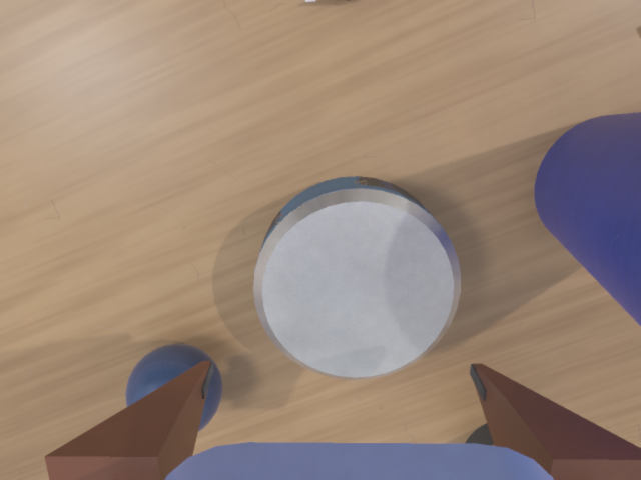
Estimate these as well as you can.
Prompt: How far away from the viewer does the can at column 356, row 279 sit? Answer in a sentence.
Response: The depth of the can at column 356, row 279 is 19.8 cm.

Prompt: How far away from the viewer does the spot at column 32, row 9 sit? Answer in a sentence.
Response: The depth of the spot at column 32, row 9 is 19.9 cm.

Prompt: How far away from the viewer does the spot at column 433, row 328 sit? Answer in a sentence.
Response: The depth of the spot at column 433, row 328 is 20.5 cm.

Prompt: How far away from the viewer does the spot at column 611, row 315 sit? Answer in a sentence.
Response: The depth of the spot at column 611, row 315 is 24.3 cm.

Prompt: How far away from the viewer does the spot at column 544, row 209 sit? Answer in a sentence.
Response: The depth of the spot at column 544, row 209 is 21.2 cm.

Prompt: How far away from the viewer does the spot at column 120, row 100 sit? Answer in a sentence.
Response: The depth of the spot at column 120, row 100 is 21.0 cm.

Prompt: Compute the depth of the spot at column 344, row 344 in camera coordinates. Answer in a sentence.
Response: The camera sees the spot at column 344, row 344 at a depth of 20.7 cm.

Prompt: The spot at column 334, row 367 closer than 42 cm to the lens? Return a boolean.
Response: true

